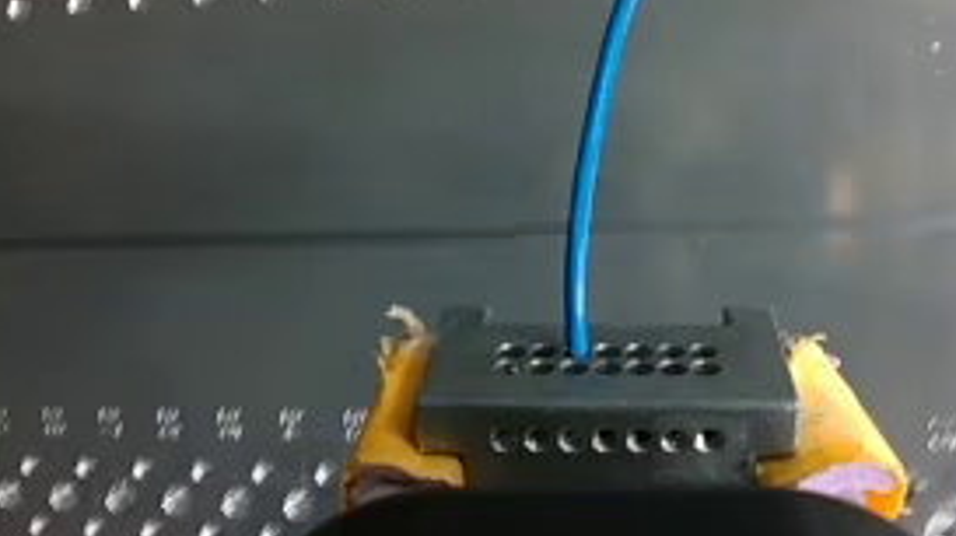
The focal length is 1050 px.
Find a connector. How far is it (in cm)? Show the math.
Pixel: (614, 376)
Edge pixels: (421, 395), (793, 395)
Span in the image = 793 - 421 = 372 px
Actual span ≈ 4.2 cm
Depth = focal length × actual span / span in the image = 1050 × 4.2 / 372 = 11.9 cm
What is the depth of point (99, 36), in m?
0.298
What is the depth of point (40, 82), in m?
0.304
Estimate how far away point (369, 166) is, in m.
0.286
